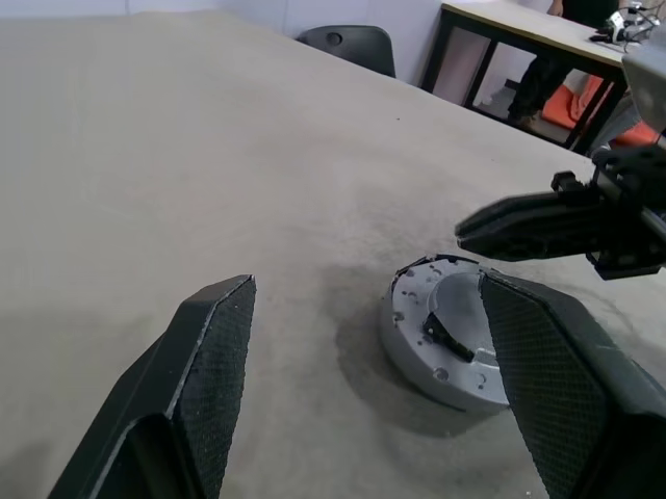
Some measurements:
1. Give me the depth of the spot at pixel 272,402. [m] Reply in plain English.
The estimated depth of the spot at pixel 272,402 from the camera is 0.179 m.
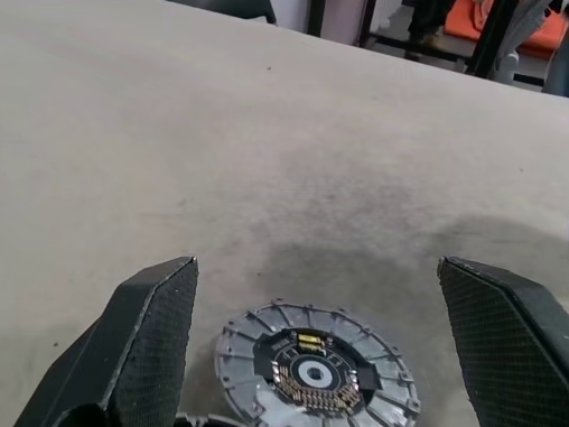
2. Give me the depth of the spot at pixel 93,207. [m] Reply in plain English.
The estimated depth of the spot at pixel 93,207 from the camera is 0.269 m.
